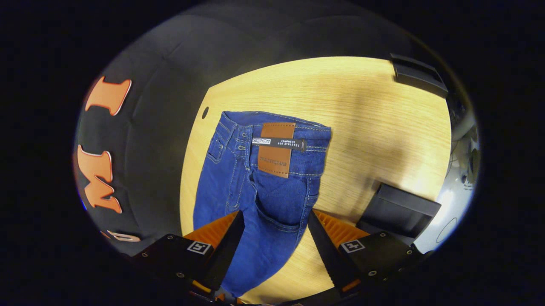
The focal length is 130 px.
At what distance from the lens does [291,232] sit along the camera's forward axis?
135 millimetres

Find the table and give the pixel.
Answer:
[374,119]

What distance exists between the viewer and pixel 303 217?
0.132 m

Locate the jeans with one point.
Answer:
[259,187]

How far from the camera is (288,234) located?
0.137 meters

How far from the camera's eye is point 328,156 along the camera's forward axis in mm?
129

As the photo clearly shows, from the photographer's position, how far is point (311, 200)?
0.131 meters

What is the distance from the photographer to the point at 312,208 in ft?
0.436
